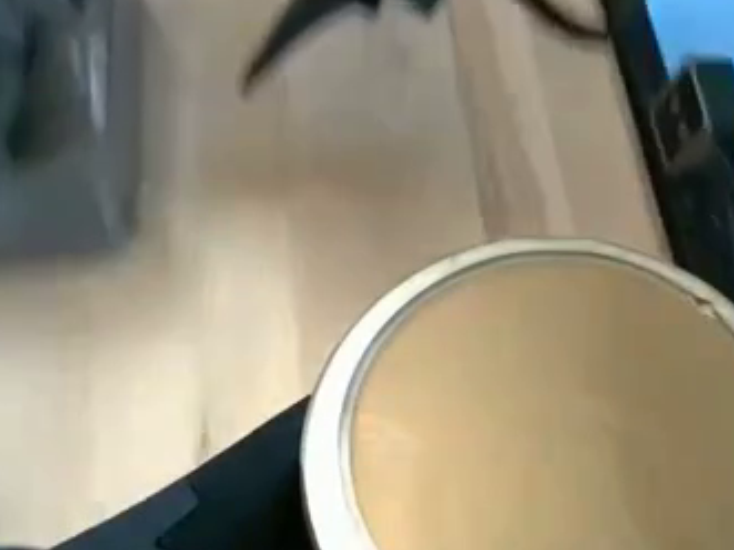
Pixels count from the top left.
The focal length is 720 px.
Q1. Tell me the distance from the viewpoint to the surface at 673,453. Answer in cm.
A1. It's about 8 cm away.

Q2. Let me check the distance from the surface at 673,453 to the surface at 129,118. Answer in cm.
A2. roughly 35 cm

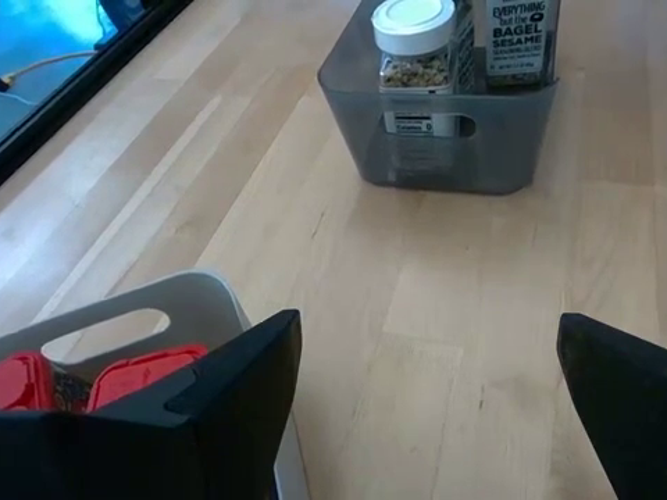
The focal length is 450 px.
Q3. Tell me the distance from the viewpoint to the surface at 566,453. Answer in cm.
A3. It's about 19 cm away.

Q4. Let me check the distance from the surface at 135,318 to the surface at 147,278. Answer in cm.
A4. roughly 3 cm

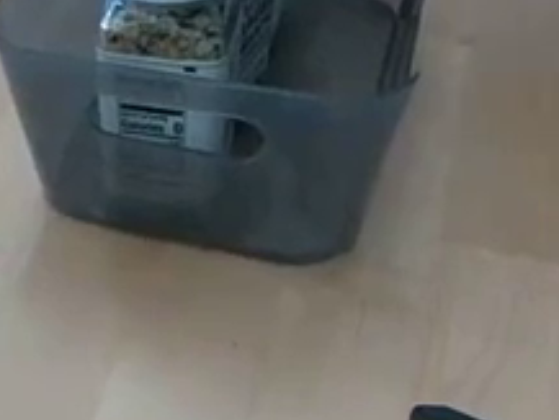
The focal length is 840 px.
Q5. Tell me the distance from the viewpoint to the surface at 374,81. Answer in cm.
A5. It's about 39 cm away.

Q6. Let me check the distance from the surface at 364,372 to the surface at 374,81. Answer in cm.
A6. roughly 15 cm

